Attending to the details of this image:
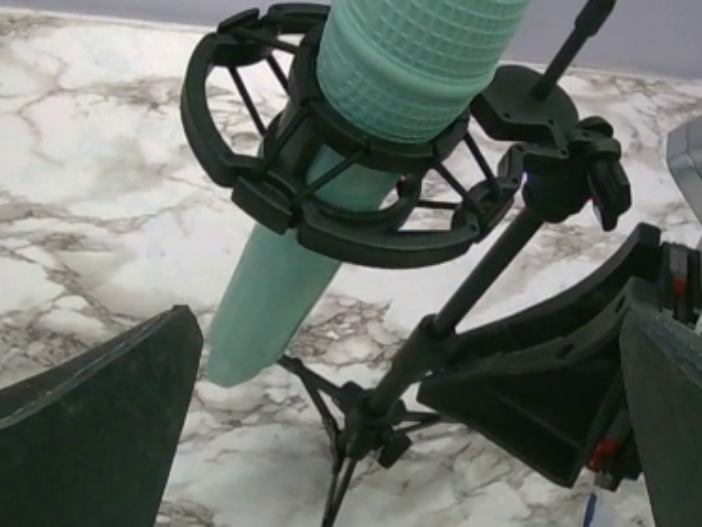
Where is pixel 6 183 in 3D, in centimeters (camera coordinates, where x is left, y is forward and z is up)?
(22.1, 50.6, 5.2)

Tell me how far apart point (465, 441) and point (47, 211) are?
31.4 centimetres

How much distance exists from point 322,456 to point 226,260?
0.152 m

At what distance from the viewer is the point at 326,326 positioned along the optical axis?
1.700 ft

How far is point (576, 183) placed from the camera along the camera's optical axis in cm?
25.3

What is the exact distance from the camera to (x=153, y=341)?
13.2 centimetres

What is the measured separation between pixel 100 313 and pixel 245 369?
0.189 metres

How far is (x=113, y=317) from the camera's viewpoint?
474 millimetres

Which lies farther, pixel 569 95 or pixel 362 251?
pixel 569 95

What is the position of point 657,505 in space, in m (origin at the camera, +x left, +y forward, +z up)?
(-0.053, 0.122, -0.042)

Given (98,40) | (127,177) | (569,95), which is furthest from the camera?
(569,95)

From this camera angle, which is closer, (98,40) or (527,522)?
(527,522)

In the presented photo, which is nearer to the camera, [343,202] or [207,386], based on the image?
[343,202]

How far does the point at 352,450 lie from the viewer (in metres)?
0.418

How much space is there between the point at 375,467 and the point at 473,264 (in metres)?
0.197

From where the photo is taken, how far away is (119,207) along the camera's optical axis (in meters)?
0.521

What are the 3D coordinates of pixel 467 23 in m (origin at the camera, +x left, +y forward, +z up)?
(-0.027, 0.164, 0.055)

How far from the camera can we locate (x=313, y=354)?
0.502 metres

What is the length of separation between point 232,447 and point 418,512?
0.398 ft

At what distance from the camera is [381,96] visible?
182 millimetres

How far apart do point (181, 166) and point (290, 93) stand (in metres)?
0.378

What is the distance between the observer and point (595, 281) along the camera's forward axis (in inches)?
12.59

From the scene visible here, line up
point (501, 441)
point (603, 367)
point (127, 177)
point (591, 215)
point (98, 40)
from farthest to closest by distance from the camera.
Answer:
point (591, 215) > point (98, 40) > point (127, 177) > point (501, 441) > point (603, 367)
